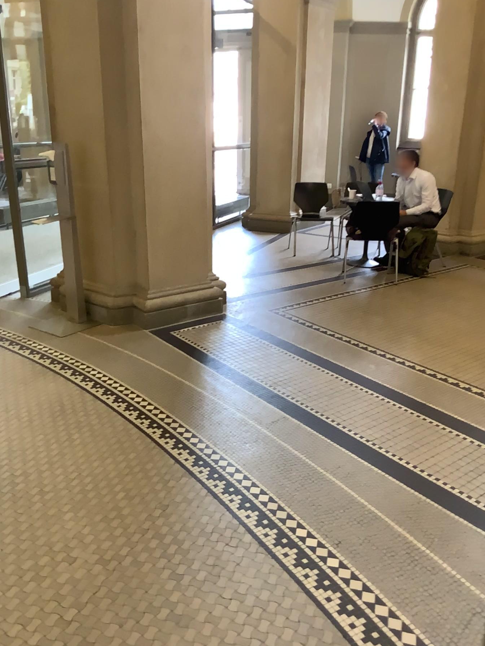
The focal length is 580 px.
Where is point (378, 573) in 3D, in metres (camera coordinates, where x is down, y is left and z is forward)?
(0.88, -0.48, 2.05)

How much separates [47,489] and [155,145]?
2.62m

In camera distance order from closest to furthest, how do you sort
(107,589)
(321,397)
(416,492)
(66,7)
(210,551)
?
(107,589)
(210,551)
(416,492)
(321,397)
(66,7)

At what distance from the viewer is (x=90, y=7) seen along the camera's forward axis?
3.92m

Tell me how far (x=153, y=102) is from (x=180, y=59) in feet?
1.15

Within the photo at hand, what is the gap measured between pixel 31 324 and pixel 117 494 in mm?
2338

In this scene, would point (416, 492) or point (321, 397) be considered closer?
point (416, 492)

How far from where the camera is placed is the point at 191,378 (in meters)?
3.57

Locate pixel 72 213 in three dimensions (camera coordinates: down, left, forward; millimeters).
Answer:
(-824, 1283, 4327)

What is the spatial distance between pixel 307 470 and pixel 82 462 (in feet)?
3.40

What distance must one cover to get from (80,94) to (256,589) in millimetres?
3520

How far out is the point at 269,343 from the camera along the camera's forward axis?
13.6ft

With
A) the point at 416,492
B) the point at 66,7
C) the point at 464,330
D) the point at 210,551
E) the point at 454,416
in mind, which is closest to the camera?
the point at 210,551

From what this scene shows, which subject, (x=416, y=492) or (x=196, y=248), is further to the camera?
(x=196, y=248)

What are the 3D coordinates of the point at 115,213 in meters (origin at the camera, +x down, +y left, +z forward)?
(-0.83, 0.96, 4.36)

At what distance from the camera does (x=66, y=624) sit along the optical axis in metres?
1.84

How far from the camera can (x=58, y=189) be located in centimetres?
418

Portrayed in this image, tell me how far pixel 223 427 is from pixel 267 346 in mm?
1175

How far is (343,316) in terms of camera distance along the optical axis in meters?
4.71

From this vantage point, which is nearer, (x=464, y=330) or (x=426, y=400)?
(x=426, y=400)

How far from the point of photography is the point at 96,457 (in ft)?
8.94

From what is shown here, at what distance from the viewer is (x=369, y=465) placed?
2.70 m

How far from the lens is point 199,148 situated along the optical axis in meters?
4.28
